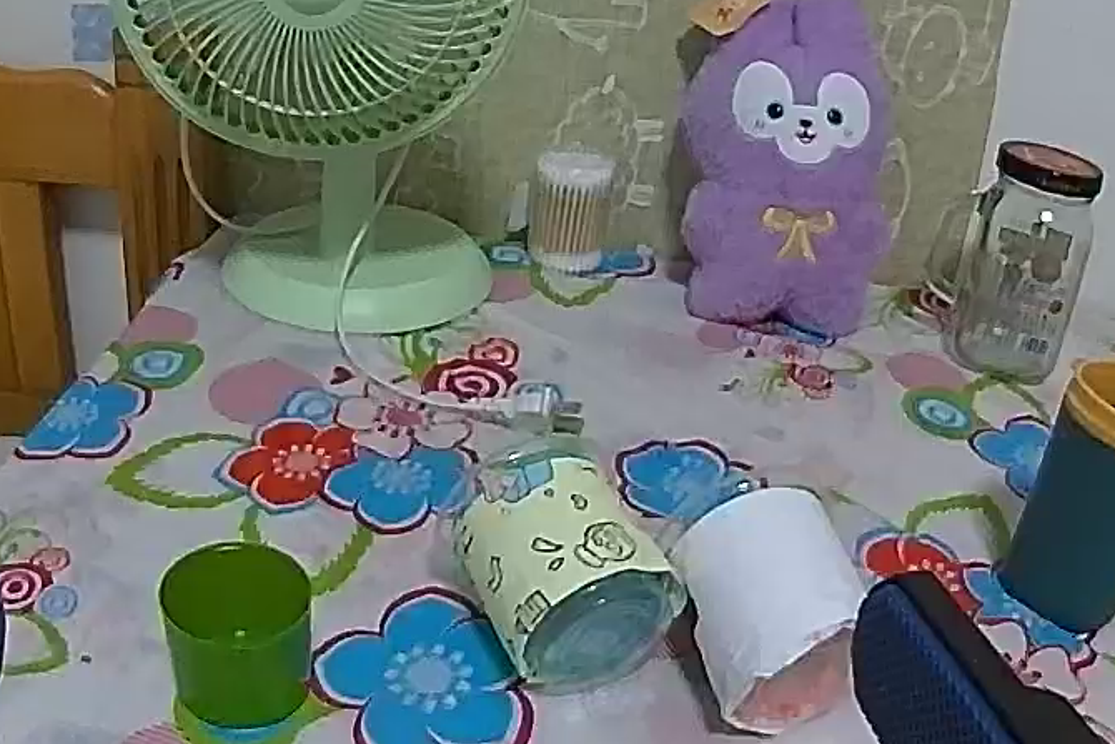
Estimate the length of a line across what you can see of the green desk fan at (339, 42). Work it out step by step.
Real size: about 20.2 cm
Edges: (127, 42), (508, 42)
Size in pixels = 508 - 127 = 381 px
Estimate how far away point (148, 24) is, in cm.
51.4
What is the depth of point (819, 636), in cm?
30.2
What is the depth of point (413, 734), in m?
0.332
